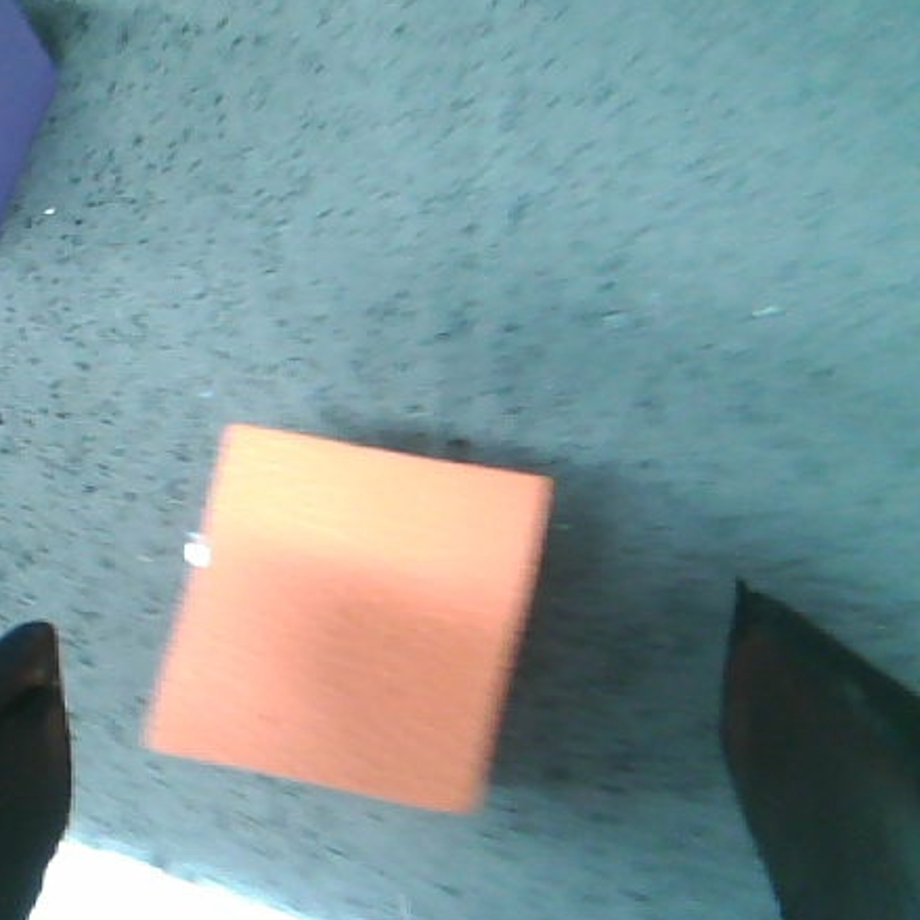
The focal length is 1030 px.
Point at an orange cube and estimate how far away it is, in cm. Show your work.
Pixel: (344, 646)
Endpoints: (313, 781), (383, 451)
Apparent size = sqrt((383 - 313)**2 + (781 - 451)**2) = 337 px
Actual size ~ 5.7 cm
Distance from the camera = focal length * actual size / apparent size = 1030 * 5.7 / 337 = 17.4 cm
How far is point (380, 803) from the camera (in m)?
0.23
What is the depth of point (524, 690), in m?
0.23
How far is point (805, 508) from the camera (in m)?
0.24
